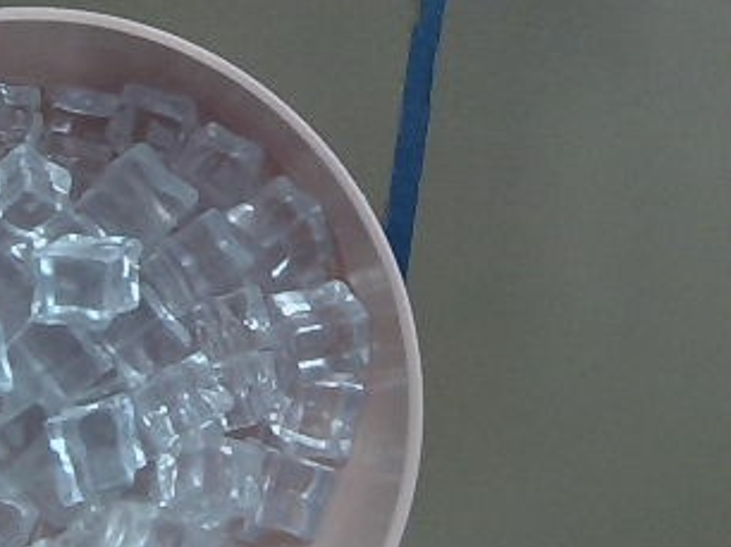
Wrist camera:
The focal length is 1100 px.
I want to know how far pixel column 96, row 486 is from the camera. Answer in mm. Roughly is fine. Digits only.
327
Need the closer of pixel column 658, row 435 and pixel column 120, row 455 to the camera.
pixel column 120, row 455
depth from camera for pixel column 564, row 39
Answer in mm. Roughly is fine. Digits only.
378
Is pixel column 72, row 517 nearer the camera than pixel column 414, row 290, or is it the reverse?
pixel column 72, row 517
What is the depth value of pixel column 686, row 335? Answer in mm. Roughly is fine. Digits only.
388
